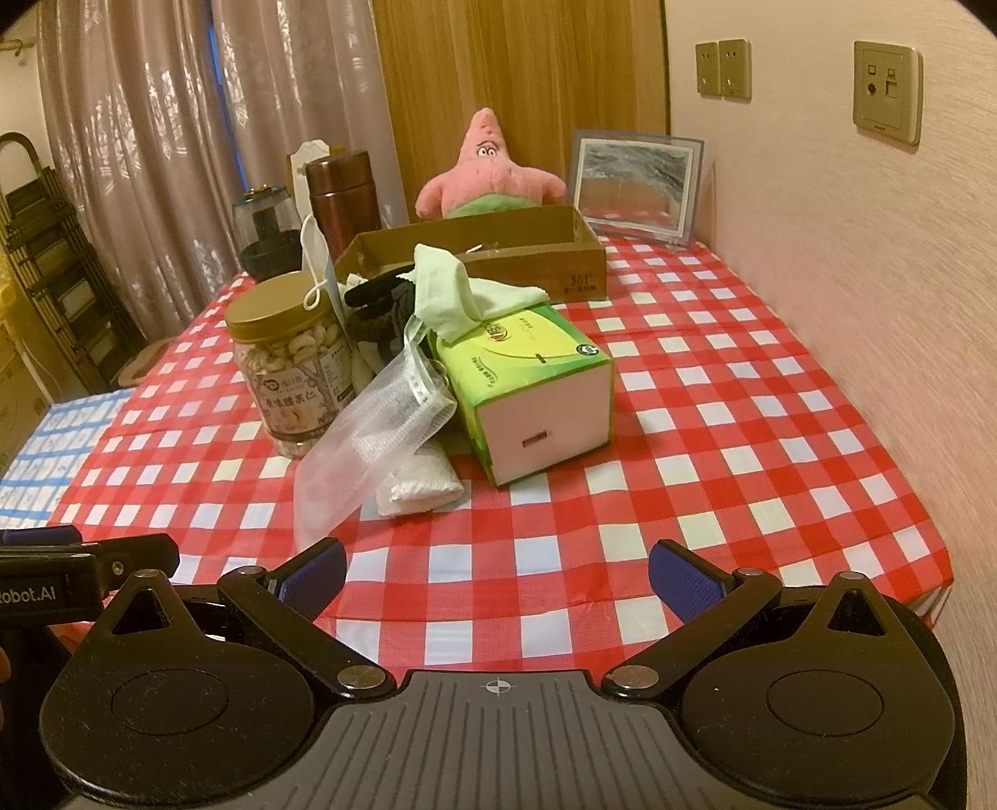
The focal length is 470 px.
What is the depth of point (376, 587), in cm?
27.3
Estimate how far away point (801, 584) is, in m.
0.23
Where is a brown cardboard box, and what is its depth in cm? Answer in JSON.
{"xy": [514, 257], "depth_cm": 48.8}
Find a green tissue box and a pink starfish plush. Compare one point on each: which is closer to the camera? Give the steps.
Green tissue box: at (531, 384), depth ≈ 28.1 cm
Pink starfish plush: at (486, 181), depth ≈ 63.3 cm
Depths: 28.1 < 63.3
Closer: green tissue box
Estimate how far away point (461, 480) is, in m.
0.34
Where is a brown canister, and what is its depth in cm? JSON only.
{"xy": [341, 181], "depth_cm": 62.8}
